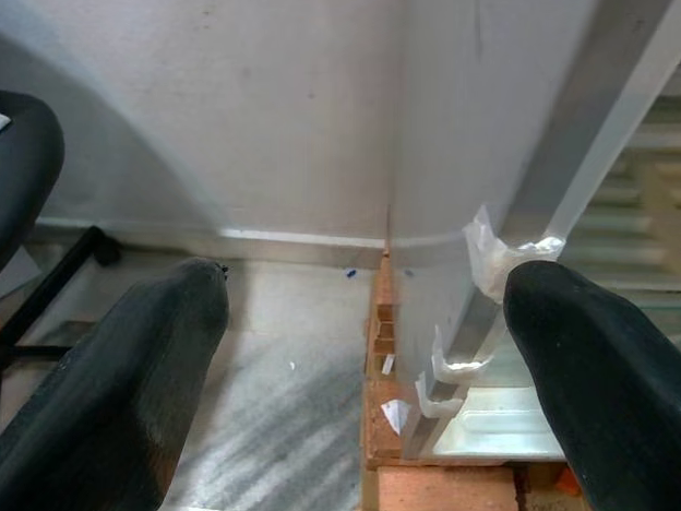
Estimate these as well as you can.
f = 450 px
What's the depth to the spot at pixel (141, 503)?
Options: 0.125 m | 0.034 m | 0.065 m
0.065 m
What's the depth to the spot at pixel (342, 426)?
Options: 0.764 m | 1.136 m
0.764 m
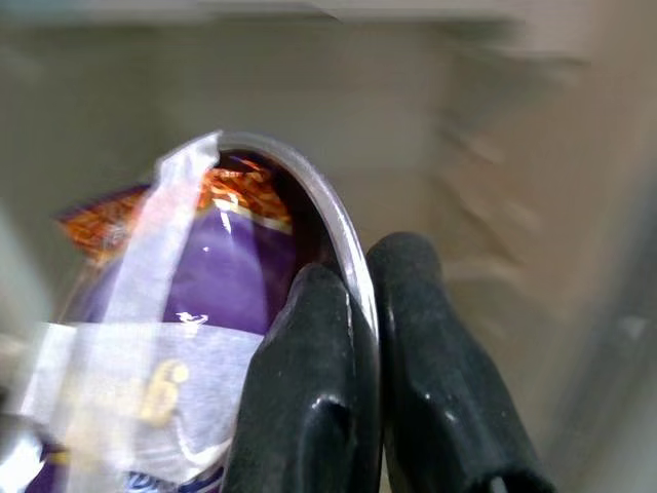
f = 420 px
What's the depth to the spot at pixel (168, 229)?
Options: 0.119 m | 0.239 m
0.119 m
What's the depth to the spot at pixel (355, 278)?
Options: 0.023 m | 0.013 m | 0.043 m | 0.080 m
0.080 m
